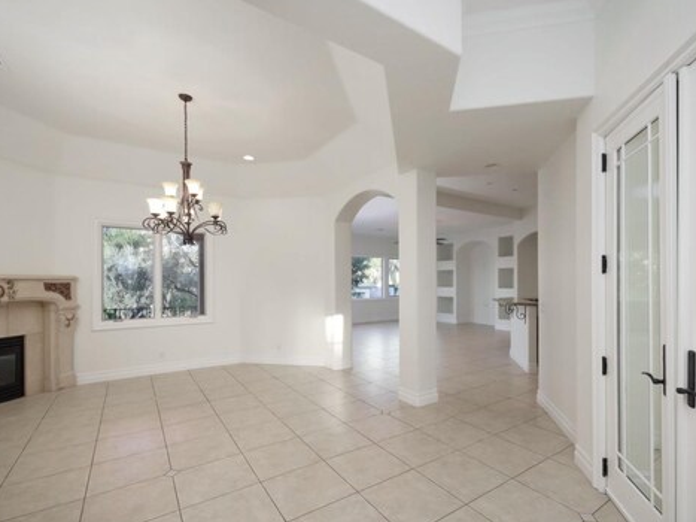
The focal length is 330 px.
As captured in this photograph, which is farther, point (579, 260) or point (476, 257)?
point (476, 257)

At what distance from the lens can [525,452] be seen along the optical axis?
8.43 ft

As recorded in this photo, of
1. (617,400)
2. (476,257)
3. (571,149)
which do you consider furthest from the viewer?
(476,257)

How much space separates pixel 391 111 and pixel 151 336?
5.03 meters

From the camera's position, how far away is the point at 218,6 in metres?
2.36

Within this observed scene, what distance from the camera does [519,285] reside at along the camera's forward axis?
8.22 metres

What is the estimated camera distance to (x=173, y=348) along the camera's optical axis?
5484 millimetres

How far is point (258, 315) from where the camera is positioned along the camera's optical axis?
19.3 feet

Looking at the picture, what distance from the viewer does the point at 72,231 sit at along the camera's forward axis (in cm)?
491

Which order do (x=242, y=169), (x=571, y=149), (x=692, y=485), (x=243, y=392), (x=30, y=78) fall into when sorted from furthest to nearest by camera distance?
(x=242, y=169), (x=243, y=392), (x=30, y=78), (x=571, y=149), (x=692, y=485)

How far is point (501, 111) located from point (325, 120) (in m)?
2.06

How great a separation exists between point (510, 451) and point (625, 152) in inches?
94.1

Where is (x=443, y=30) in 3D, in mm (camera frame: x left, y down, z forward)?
(-499, -1163, 1730)

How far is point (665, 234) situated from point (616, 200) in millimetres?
610

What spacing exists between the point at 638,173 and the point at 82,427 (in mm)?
5111

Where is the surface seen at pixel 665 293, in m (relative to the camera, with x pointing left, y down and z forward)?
(-1.56, 0.16, 1.50)

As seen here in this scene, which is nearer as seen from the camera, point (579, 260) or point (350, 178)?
point (579, 260)

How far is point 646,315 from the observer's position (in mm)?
1729

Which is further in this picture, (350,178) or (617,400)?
(350,178)

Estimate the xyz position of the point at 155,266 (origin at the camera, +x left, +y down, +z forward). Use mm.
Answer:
(3082, 119, 5513)

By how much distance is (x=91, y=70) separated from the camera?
312cm

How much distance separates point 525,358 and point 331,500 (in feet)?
14.6

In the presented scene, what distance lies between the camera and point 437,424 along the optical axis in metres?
3.17
